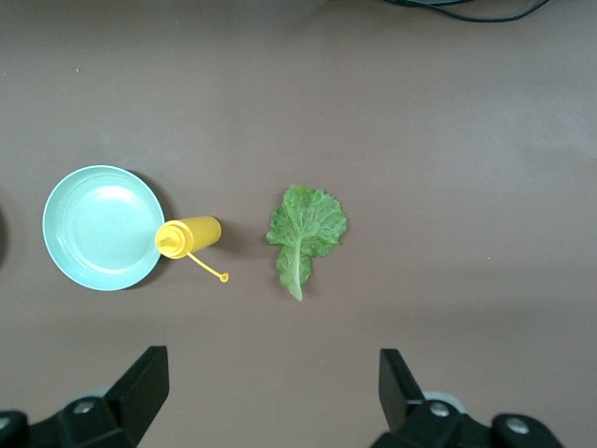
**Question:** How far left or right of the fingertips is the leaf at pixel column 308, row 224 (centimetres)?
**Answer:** 2.6 centimetres to the right

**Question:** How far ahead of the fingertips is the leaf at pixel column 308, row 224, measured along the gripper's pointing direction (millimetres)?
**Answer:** 393 millimetres

